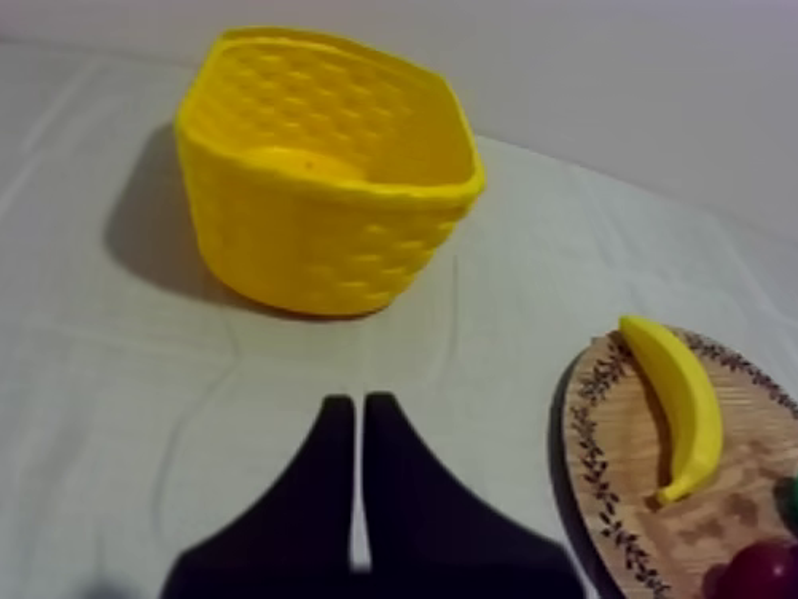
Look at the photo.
Which side edge of the image, right or left, would the banana seen at (671, 367) reach first if pushed sideways along the shortest route out? right
I want a half-size crop that excludes the banana seen at (671, 367). Which half do I discard, right or left? right
